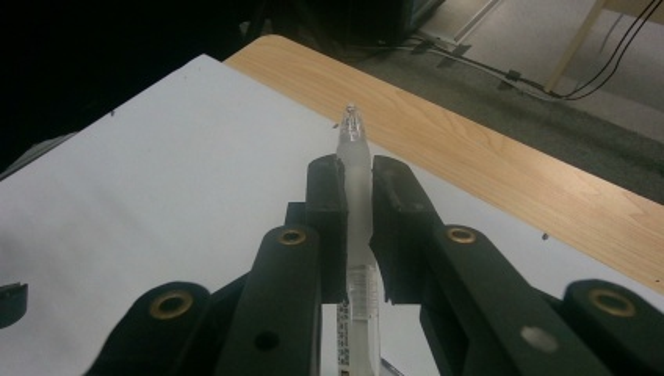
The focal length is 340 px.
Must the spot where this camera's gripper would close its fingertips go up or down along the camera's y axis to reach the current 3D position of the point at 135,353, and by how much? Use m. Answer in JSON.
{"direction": "down", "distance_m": 0.017}

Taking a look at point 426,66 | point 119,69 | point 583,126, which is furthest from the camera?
point 426,66

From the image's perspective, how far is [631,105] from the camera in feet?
4.232

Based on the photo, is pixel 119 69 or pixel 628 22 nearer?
pixel 119 69

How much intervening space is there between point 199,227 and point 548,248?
0.269 meters

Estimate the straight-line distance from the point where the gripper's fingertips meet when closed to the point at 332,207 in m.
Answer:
0.033

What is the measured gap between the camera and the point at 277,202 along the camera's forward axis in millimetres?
284

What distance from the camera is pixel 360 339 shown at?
0.087m

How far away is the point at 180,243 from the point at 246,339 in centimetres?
24.1

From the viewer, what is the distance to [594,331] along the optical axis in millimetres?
54

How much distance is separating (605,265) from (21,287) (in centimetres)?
38.0

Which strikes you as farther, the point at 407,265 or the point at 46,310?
the point at 46,310

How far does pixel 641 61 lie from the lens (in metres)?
1.440

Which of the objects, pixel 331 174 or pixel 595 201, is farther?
pixel 595 201

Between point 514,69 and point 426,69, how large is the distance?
0.368 meters

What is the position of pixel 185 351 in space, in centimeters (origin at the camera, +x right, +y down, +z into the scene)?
(-2.1, 2.4, 5.0)

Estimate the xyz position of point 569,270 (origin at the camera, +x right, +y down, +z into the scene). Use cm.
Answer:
(17.1, 6.0, 24.3)

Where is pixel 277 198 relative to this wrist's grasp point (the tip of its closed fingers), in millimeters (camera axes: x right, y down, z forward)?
(-54, 2, 174)

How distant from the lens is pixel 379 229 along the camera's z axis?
0.294 ft

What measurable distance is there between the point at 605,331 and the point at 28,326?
31.8 cm

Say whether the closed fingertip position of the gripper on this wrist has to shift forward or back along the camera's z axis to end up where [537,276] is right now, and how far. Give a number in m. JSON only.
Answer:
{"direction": "forward", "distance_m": 0.129}

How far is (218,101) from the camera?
35.6 centimetres

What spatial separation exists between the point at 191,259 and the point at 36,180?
0.181 metres

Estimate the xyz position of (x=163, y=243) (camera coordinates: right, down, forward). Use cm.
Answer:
(-13.1, 4.4, 26.6)

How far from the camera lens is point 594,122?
124.1 cm

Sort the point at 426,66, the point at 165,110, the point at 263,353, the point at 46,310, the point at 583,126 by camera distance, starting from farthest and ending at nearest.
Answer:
the point at 426,66 → the point at 583,126 → the point at 165,110 → the point at 46,310 → the point at 263,353

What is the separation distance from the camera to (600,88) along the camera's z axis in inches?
52.99
